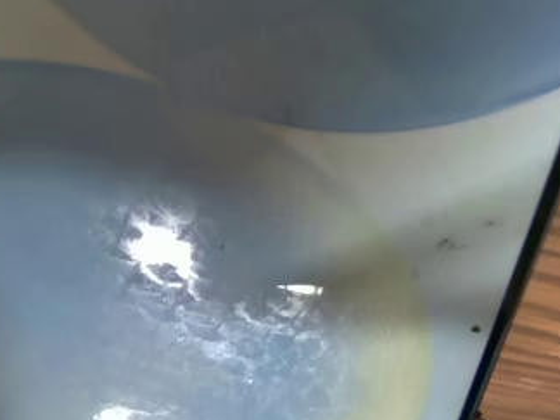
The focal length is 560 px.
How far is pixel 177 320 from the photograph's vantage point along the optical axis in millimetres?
71

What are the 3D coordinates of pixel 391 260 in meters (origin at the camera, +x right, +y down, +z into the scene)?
(0.013, 0.006, 0.068)

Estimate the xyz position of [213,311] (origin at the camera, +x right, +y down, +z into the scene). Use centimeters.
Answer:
(-0.9, 1.3, 7.1)

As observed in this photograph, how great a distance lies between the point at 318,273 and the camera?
6.9 centimetres

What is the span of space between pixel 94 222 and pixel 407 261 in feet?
0.122

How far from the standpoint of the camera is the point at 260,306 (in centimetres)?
7.1

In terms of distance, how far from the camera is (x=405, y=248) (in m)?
0.067

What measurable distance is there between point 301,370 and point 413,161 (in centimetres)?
3.3

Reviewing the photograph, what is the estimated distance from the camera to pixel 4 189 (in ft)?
0.198

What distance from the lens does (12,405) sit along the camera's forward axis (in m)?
0.077

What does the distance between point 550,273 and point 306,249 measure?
0.207ft

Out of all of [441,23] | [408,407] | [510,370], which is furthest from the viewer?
[510,370]

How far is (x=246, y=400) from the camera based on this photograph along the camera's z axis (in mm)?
79

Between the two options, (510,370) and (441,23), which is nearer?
(441,23)

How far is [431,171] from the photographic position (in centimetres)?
6.3

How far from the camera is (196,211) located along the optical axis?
0.063 metres

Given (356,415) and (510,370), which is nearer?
(356,415)

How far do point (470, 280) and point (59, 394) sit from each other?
0.189ft

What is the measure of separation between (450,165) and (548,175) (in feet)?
0.038

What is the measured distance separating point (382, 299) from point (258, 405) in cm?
2.4

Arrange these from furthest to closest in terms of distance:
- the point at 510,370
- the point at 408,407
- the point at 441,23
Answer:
the point at 510,370 > the point at 408,407 > the point at 441,23

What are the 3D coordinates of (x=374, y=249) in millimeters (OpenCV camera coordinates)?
(11, 5, 67)
